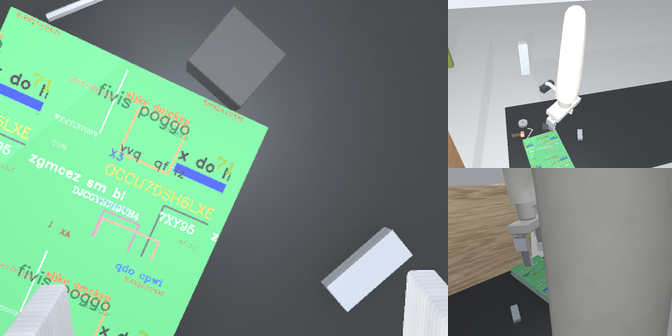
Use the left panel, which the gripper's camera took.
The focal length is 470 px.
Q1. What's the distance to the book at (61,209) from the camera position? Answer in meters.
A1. 0.271m.

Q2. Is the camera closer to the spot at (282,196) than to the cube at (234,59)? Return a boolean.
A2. False

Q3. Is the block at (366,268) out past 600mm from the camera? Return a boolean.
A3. False

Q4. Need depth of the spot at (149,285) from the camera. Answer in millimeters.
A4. 278mm.

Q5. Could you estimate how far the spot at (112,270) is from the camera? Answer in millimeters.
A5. 276mm.

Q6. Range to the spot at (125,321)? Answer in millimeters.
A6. 278mm.

